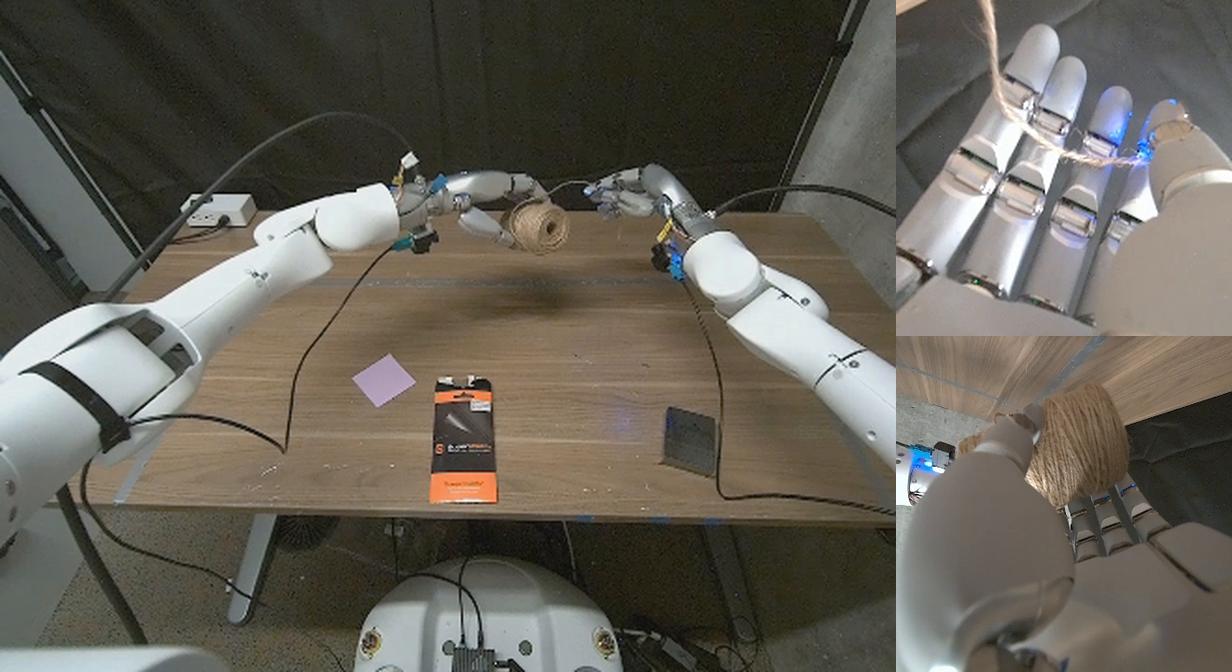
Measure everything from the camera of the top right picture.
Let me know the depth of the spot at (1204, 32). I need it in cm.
About 47.1 centimeters
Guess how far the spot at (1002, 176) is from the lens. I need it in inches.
About 4.5 inches
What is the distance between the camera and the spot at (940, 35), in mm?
About 413 millimeters
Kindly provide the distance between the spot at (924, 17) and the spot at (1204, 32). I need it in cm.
About 32.3 centimeters
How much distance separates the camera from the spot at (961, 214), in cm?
About 9.8 centimeters
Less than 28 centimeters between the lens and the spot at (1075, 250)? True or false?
True
